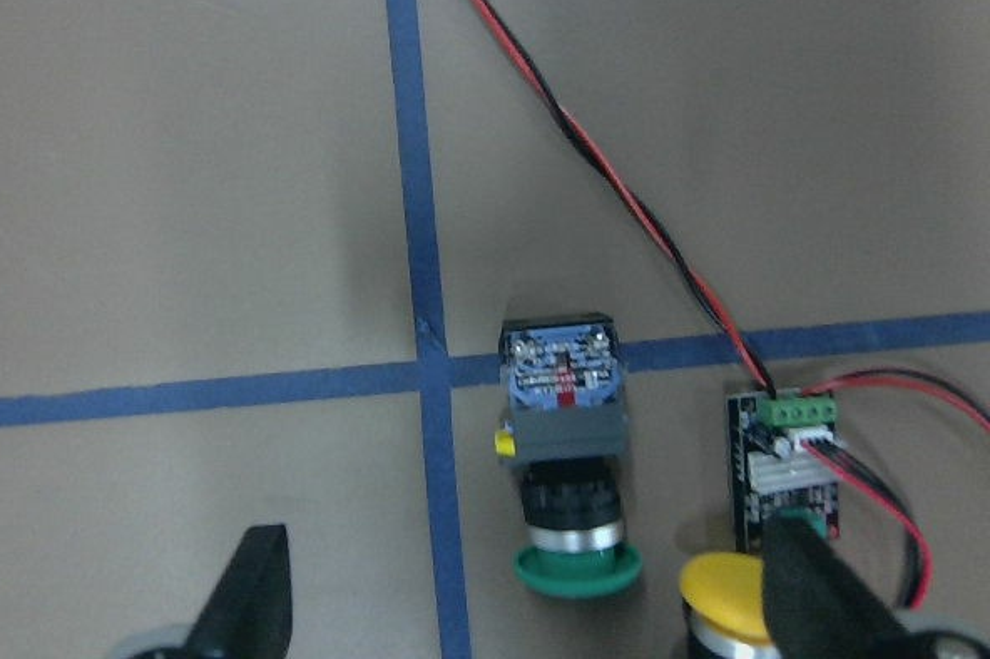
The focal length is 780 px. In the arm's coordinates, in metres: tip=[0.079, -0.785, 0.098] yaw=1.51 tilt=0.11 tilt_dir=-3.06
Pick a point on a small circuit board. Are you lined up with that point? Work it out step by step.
Small circuit board: at (776, 482)
Going straight down, the gripper lands at: (507, 455)
Gap right in the picture ≈ 0.084 m
Gap up in the picture ≈ -0.014 m
Picture right, in the arm's axes = (cos(yaw), sin(yaw)) = (cos(1.51), sin(1.51)) = (0.061, 0.998)
Picture up, in the arm's axes = (-sin(yaw), cos(yaw)) = (-0.998, 0.061)
Move = gap right × picture right + gap up × picture up = 0.084 × (0.061, 0.998) + (-0.014) × (-0.998, 0.061) = (0.019, 0.083) m
Target = tip + move = (0.079, -0.785) + (0.019, 0.083) = (0.098, -0.702) m
Distance to move = √(0.019² + 0.083²) = 0.085 m
Lined up (within 0.02 m)? 0.085 ≥ 0.02, so no
